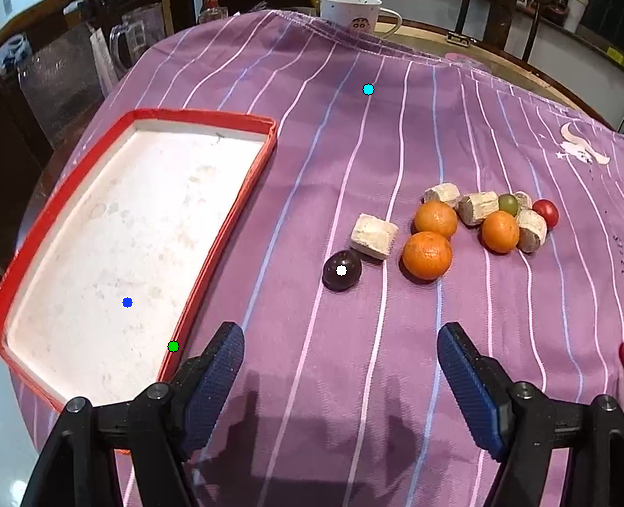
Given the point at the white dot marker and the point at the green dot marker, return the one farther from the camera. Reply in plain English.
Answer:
The point at the white dot marker, it's more distant.
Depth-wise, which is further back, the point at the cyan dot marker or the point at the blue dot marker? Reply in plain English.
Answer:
The point at the cyan dot marker is the farther one.
